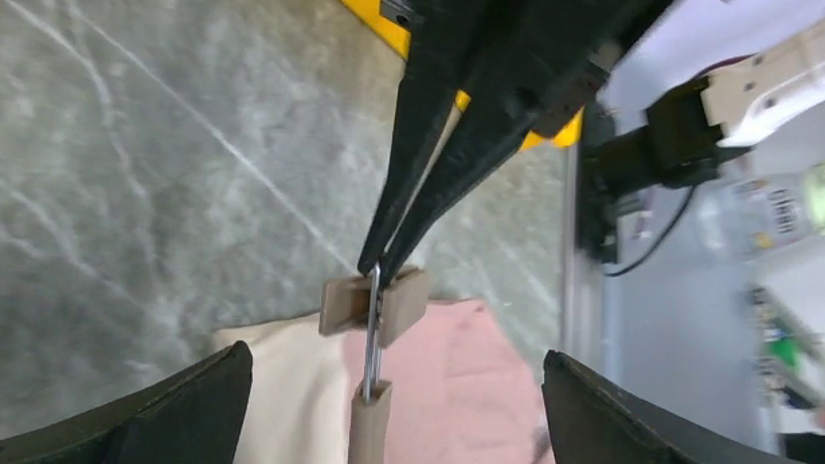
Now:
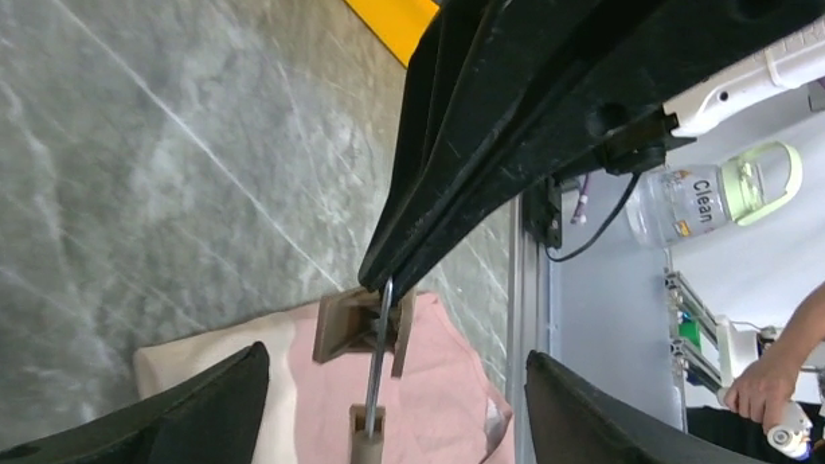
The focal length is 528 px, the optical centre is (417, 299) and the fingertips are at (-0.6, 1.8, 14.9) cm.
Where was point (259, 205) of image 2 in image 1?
[315, 230]
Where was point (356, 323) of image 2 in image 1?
[362, 304]
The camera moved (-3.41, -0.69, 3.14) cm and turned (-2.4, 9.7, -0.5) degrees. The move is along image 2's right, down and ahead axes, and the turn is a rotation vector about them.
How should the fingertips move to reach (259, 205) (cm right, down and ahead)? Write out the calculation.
Match in image 1: (315, 230)
Lens distortion: small
Corrected for the turn = (315, 230) rotated by (2.4, -9.7, 0.5) degrees = (218, 202)
Parallax in x = 218 - 259 = -41 px
Pixels from centre = 218 - 417 = -199 px
Depth = (focal length · move right - pixels from centre · move ahead) / parallax = (528 · (-3.41) - (-199) · 3.14) / (-41) = (-1800.48 - (-624.86)) / (-41) = -1175.62 / (-41) = 28.7 cm
Right of the camera = (x - centre x) · depth / focal length = (259 - 417) · 28.7 / 528 = -8.6 cm
Down from the camera = (y - centre y) · depth / focal length = (205 - 299) · 28.7 / 528 = -5.1 cm
From the fingertips = (right, down, depth) - fingertips = (-8.6, -5.1, 28.7) - (-0.6, 1.8, 14.9) = (-8.0, -6.9, 13.8) cm
Between the fingers? no
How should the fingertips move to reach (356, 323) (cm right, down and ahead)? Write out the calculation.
Match in image 1: (362, 304)
Lens distortion: small
Corrected for the turn = (362, 304) rotated by (2.4, -9.7, 0.5) degrees = (269, 281)
Parallax in x = 269 - 356 = -87 px
Pixels from centre = 269 - 417 = -148 px
Depth = (focal length · move right - pixels from centre · move ahead) / parallax = (528 · (-3.41) - (-148) · 3.14) / (-87) = (-1800.48 - (-464.72)) / (-87) = -1335.76 / (-87) = 15.4 cm
Right of the camera = (x - centre x) · depth / focal length = (356 - 417) · 15.4 / 528 = -1.8 cm
Down from the camera = (y - centre y) · depth / focal length = (323 - 299) · 15.4 / 528 = 0.7 cm
From the fingertips = (right, down, depth) - fingertips = (-1.8, 0.7, 15.4) - (-0.6, 1.8, 14.9) = (-1.2, -1.1, 0.5) cm
Between the fingers? maybe
